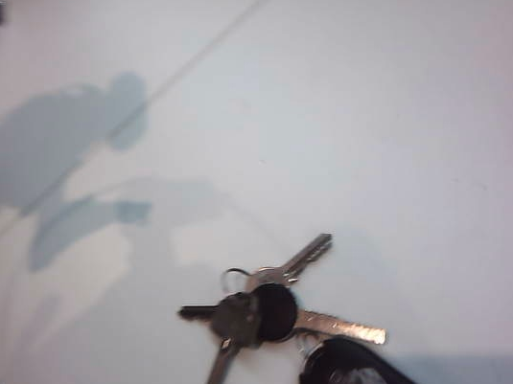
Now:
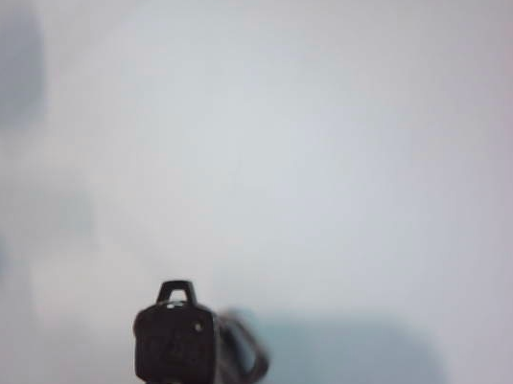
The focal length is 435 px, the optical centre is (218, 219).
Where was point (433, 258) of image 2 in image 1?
[405, 219]
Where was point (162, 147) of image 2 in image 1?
[215, 171]
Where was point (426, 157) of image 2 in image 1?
[395, 152]
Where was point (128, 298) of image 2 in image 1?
[199, 272]
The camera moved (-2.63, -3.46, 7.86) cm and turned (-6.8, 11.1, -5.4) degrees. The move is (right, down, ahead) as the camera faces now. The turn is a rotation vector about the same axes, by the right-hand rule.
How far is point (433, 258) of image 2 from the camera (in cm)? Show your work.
In image 1: (405, 219)
Lens distortion: small
Without the rotation = (405, 219) rotated by (6.8, -11.1, 5.4) degrees = (314, 181)
Disparity in x = 314 - 433 = -119 px
Pixels from centre = 314 - 218 = 96 px
Depth = (focal length * move right - pixels from centre * move ahead) / disparity = (435 * (-2.63) - 96 * 7.86) / (-119) = (-1144.05 - 754.56) / (-119) = -1898.61 / (-119) = 16.0 cm
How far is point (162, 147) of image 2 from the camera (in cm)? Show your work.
In image 1: (215, 171)
Lens distortion: small
Without the rotation = (215, 171) rotated by (6.8, -11.1, 5.4) degrees = (136, 112)
Disparity in y = 112 - 147 = -35 px
Pixels from centre = 112 - 219 = -107 px
Depth = (focal length * move down - pixels from centre * move ahead) / disparity = (435 * (-3.46) - (-107) * 7.86) / (-35) = (-1505.1 - (-841.02)) / (-35) = -664.08 / (-35) = 19.0 cm
